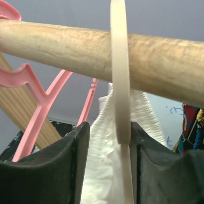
Is the tool tip left of the rail near (201,59)? (Y/N)
Answer:
Y.
